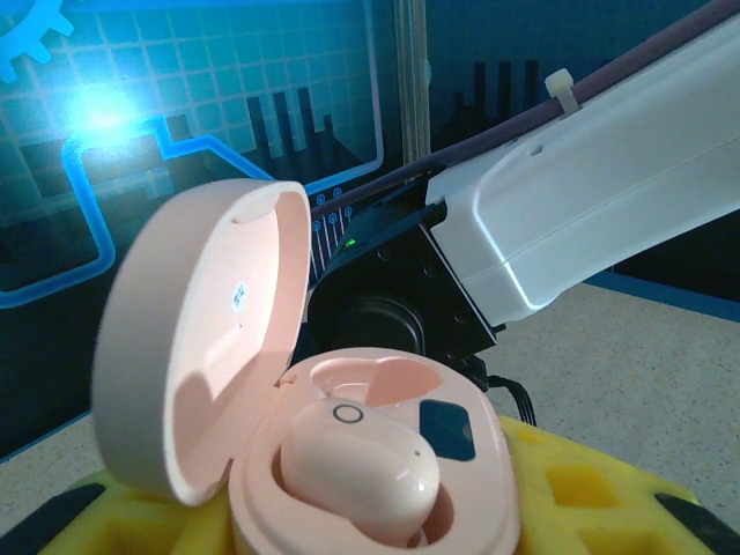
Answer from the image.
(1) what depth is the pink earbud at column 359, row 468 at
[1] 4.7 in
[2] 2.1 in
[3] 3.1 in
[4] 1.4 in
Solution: 2
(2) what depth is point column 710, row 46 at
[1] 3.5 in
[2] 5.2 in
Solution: 2
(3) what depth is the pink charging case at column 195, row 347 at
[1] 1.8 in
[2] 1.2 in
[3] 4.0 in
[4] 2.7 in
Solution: 4
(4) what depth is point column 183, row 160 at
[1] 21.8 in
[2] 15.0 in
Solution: 1
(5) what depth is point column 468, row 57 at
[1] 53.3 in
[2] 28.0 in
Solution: 2
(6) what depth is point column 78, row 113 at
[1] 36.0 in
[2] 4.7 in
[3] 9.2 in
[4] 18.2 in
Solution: 4
